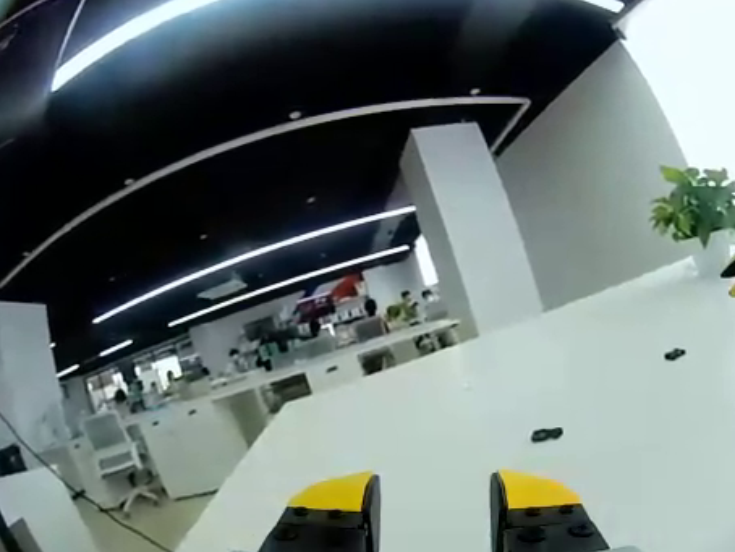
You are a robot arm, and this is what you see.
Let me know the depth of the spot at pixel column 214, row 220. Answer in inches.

about 158 inches

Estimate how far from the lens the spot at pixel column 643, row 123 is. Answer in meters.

about 1.91 meters

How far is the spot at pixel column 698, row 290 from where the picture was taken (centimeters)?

about 55 centimeters

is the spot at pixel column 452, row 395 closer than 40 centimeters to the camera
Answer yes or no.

no

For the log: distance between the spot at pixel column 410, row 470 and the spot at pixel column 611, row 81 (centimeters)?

about 330 centimeters

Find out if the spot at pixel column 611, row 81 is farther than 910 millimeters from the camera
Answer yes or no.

yes

